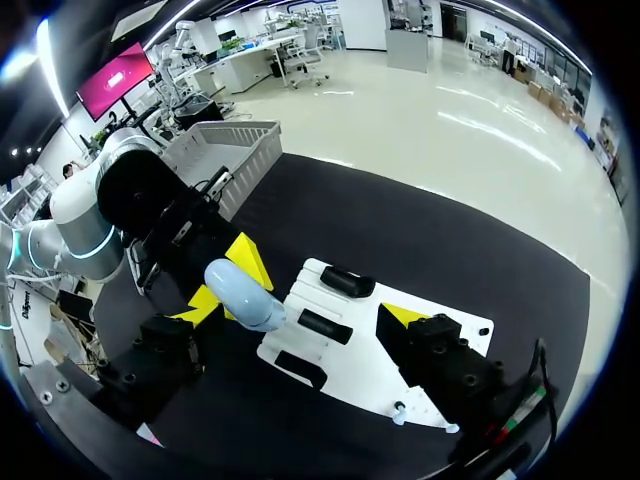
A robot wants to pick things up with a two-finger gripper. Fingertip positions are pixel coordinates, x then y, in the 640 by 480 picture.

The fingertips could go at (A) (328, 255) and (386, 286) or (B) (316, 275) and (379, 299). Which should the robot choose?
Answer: B

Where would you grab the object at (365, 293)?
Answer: [[339, 302], [354, 271]]

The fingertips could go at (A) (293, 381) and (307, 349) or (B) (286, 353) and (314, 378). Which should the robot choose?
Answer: A

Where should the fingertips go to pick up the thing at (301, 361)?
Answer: [[296, 381], [312, 353]]

